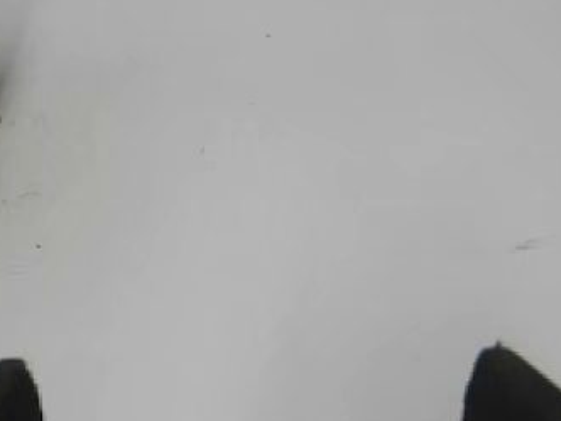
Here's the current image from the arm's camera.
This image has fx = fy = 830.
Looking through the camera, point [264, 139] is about 452mm away.
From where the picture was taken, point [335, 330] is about 377mm away.
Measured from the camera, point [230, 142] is 452mm away.
